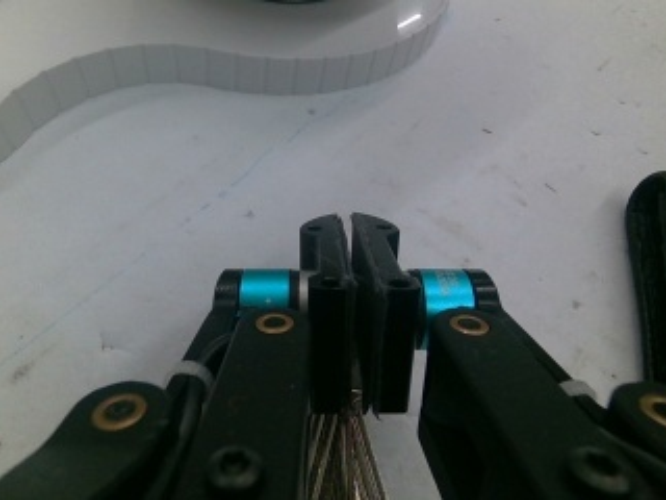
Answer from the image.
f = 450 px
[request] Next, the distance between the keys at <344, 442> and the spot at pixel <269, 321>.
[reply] 3.2 cm
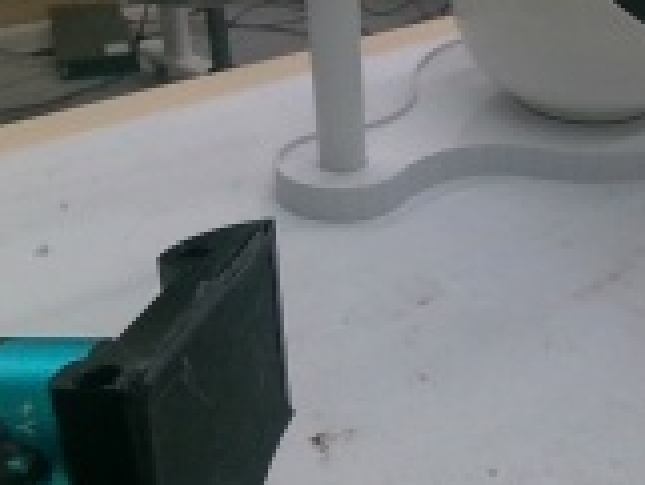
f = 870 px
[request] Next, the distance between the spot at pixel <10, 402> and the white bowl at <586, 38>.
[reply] 32.1 cm
